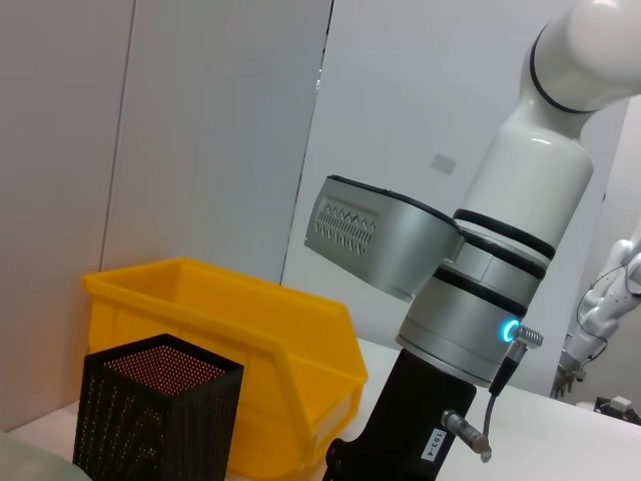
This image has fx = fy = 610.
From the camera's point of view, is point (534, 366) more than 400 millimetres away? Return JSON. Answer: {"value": true}
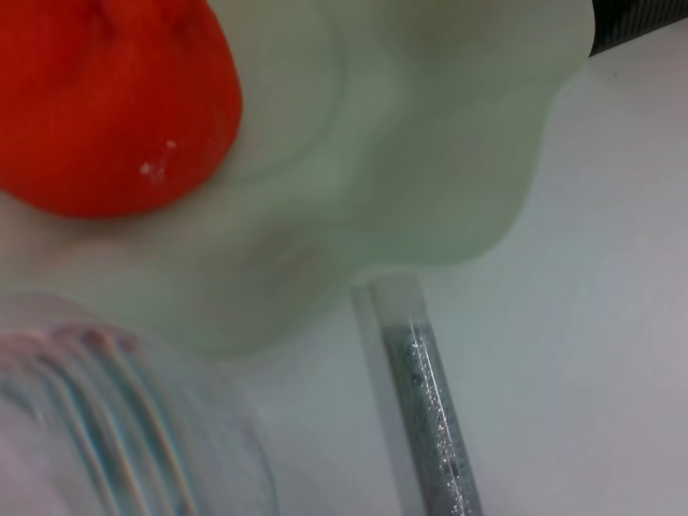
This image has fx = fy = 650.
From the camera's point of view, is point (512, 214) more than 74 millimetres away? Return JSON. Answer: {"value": true}
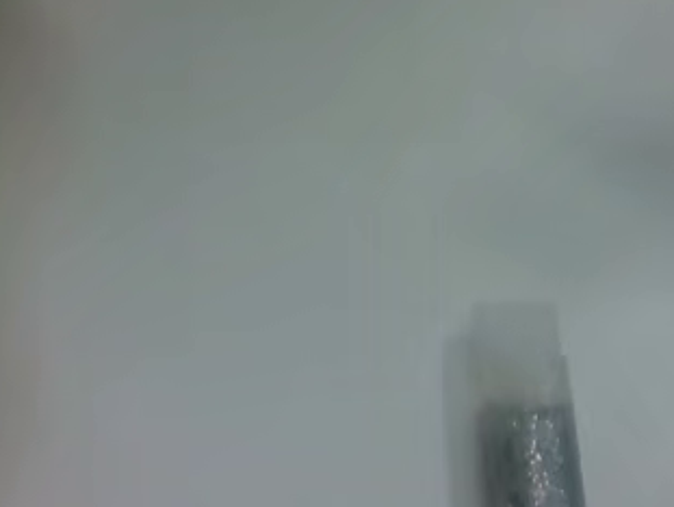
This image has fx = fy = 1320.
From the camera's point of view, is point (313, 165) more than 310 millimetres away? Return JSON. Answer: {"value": false}
